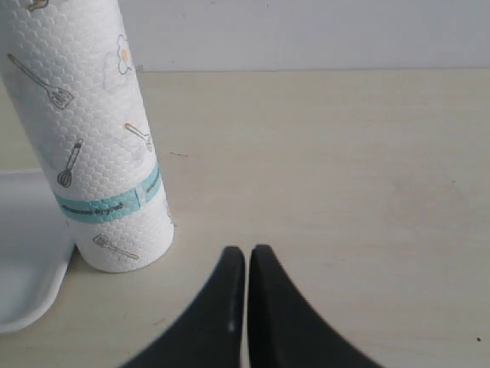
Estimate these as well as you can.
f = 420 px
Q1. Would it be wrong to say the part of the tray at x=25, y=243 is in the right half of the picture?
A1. yes

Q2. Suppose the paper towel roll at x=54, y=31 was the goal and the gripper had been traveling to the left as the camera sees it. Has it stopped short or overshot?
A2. stopped short

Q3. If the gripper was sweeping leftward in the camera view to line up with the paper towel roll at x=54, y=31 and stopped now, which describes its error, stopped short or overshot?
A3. stopped short

